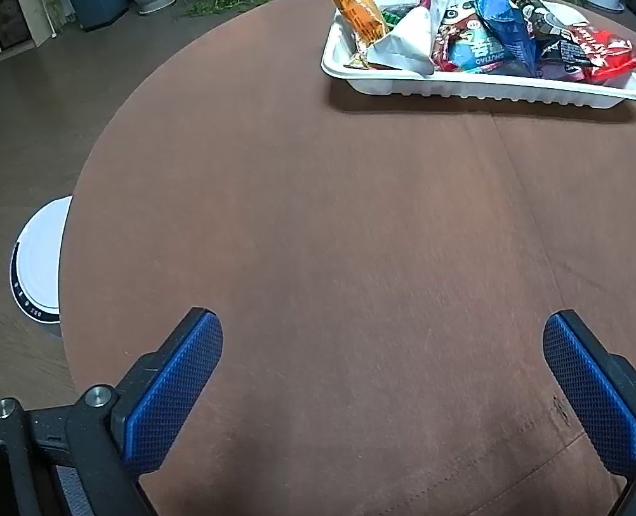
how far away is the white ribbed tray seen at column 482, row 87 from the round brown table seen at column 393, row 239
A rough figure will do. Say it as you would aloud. sixteen centimetres
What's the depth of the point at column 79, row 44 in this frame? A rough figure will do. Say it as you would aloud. one hundred seventy-one centimetres
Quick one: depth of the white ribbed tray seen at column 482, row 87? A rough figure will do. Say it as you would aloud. twenty-seven centimetres
